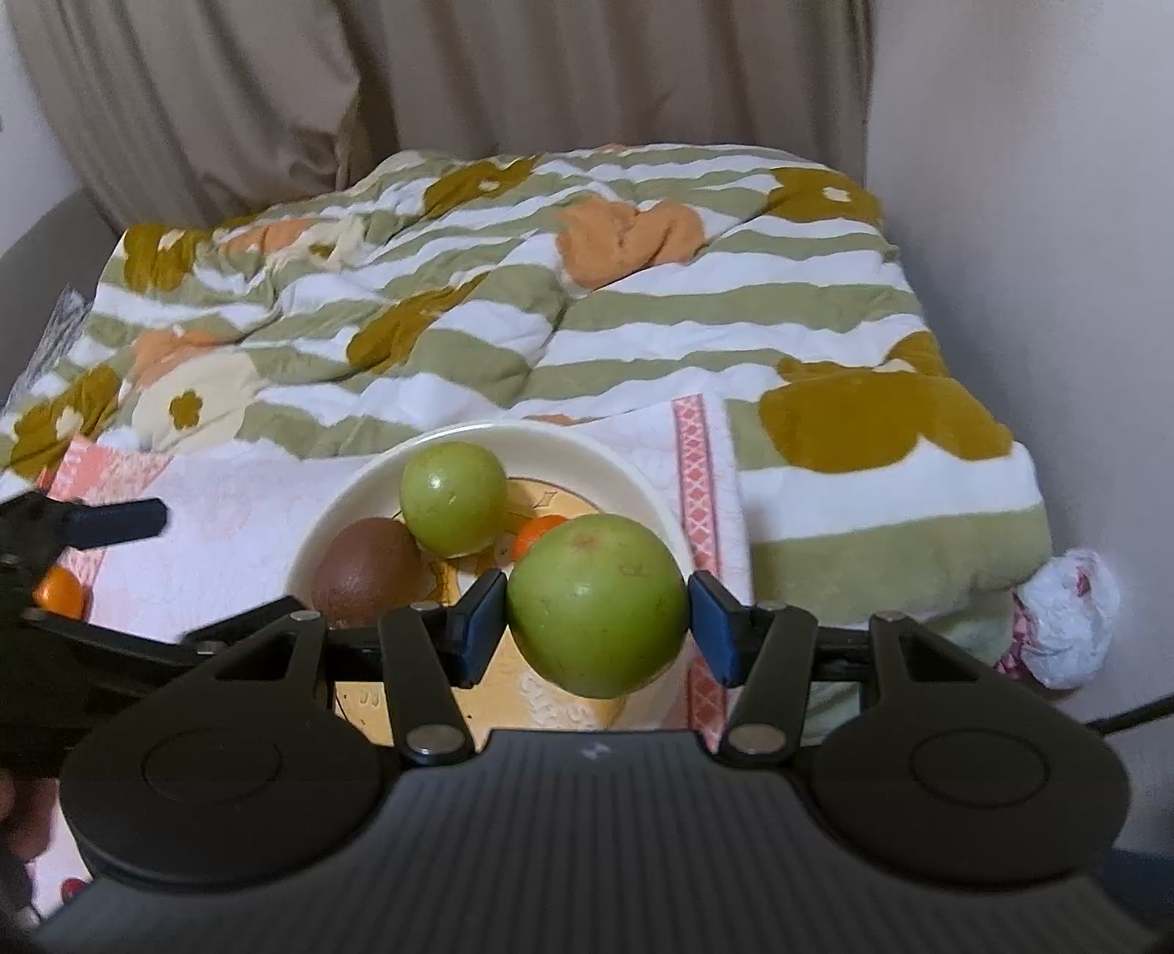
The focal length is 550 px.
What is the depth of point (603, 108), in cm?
109.7
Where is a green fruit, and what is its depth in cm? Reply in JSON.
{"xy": [596, 601], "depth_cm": 12.0}
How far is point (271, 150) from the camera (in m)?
1.04
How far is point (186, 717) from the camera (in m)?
0.05
